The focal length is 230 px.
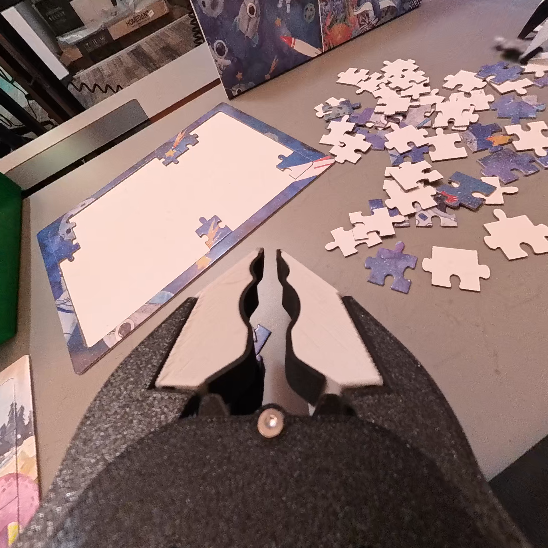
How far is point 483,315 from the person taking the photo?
14.4 centimetres

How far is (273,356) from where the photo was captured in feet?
0.530

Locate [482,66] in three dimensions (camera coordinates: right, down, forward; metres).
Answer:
(0.216, -0.215, 0.239)

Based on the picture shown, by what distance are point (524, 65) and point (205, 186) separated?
0.344 m

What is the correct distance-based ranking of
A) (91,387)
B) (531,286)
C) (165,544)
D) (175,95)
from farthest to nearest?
(175,95)
(91,387)
(531,286)
(165,544)

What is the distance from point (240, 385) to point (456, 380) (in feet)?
0.439

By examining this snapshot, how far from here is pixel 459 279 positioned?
0.156m

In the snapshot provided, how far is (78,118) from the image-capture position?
0.422m

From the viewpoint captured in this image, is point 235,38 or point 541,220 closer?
point 541,220

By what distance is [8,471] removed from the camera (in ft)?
0.543

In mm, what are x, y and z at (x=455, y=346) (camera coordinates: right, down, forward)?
(111, 44, 140)

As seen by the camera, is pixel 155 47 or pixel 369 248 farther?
pixel 155 47

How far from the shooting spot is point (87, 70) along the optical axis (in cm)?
262.3

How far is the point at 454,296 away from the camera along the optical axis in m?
0.153

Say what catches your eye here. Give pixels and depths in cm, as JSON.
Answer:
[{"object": "grey desk", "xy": [434, 331], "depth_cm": 14.6}]

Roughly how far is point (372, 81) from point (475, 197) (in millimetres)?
199

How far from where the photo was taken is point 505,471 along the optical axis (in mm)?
111
